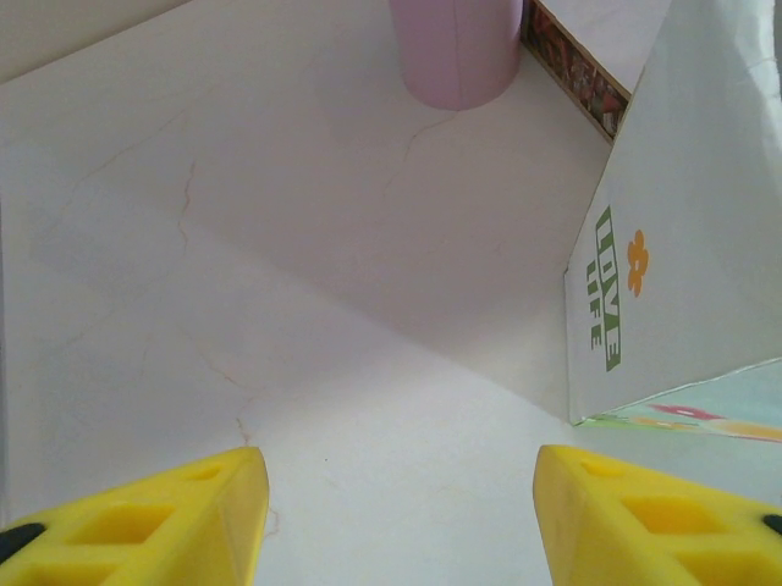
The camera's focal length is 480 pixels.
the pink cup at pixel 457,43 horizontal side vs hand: Right
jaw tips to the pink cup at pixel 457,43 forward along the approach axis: 33 centimetres
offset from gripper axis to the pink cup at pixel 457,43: 4 centimetres right, 9 centimetres up
